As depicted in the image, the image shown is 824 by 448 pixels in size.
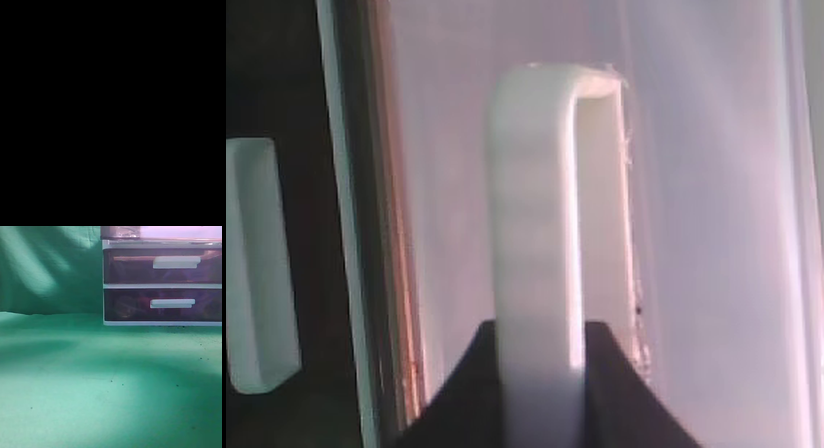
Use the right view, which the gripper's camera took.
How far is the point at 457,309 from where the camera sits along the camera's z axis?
0.296 metres

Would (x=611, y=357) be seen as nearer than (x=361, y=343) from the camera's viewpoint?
Yes

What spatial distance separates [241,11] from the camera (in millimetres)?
308

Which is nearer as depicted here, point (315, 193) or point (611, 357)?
point (611, 357)

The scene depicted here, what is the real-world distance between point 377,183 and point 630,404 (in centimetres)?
22.6

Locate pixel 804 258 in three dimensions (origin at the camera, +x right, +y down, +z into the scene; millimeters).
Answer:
(103, 13, 264)

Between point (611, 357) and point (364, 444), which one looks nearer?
point (611, 357)

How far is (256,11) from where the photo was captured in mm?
307

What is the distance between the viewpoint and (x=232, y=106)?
1.022ft

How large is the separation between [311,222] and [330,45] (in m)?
0.076

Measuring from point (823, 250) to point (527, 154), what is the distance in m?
0.202

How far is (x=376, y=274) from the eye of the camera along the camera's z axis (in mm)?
301

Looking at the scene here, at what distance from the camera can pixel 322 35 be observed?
0.298 metres

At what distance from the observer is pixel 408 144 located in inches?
11.45

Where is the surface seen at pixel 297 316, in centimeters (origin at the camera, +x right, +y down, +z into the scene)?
(-9.7, 3.9, 31.4)

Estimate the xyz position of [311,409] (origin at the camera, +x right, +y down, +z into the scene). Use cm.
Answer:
(-9.2, 7.9, 32.1)

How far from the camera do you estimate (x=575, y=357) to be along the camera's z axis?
0.313 ft

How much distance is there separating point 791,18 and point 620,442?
218 mm

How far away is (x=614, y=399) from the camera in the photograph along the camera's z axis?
0.089 metres

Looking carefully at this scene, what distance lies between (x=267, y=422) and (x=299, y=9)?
0.180 m

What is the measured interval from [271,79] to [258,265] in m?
0.081
